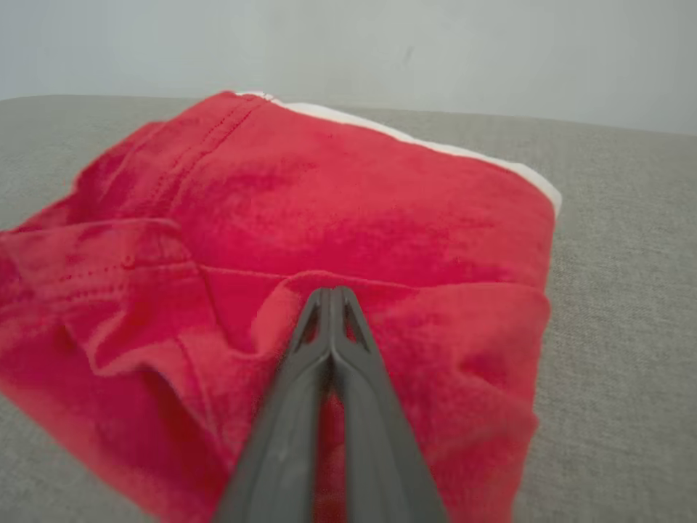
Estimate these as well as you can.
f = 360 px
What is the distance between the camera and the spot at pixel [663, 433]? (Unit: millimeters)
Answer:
101mm
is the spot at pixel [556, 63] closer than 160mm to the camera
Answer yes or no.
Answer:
no
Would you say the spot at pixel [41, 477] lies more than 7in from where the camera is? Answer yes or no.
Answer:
no
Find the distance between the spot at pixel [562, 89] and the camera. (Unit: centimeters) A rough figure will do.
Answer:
39cm
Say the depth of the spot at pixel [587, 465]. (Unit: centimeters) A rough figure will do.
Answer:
10cm
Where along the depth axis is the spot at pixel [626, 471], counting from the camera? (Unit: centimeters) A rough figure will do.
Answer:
10cm
